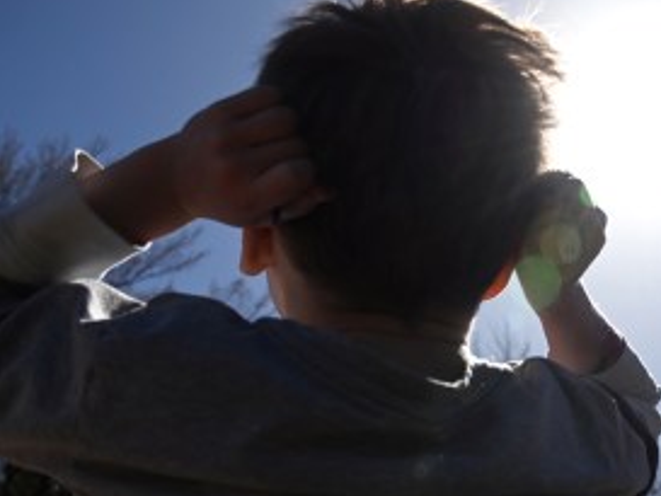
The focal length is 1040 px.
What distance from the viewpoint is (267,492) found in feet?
3.50

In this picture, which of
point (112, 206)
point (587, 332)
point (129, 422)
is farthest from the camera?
point (587, 332)

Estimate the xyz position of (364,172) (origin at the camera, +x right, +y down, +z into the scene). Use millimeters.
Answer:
(38, -84, 1165)

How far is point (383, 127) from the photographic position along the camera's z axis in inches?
46.5

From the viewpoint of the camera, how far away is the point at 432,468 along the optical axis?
109cm

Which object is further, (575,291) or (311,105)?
(575,291)

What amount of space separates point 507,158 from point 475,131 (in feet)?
0.19

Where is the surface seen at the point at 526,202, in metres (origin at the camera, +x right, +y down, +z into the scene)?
(0.24, -0.06, 1.27)

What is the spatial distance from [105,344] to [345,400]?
245mm

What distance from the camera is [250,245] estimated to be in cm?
127

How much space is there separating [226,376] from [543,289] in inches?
22.5

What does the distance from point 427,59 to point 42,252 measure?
0.50 m

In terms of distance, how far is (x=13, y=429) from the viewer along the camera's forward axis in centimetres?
106

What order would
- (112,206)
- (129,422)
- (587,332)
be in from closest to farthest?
(129,422), (112,206), (587,332)

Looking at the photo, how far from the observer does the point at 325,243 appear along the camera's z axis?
3.89 ft

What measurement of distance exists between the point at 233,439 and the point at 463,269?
13.4 inches

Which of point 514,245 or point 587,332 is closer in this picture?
point 514,245

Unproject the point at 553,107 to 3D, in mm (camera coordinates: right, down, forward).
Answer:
(286, -181, 1318)

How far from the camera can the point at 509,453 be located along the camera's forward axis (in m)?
1.13

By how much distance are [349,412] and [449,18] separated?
0.53 m

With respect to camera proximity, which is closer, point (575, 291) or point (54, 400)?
point (54, 400)

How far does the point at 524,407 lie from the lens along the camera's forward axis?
1.19m

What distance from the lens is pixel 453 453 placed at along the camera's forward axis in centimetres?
111
